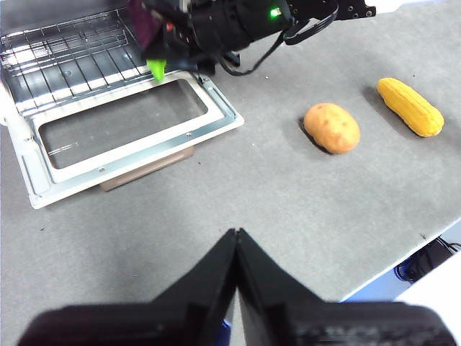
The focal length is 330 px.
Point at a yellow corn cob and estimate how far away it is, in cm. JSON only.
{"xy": [423, 118], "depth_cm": 52.6}
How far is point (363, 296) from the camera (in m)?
0.405
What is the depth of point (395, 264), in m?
0.428
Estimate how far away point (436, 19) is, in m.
0.751
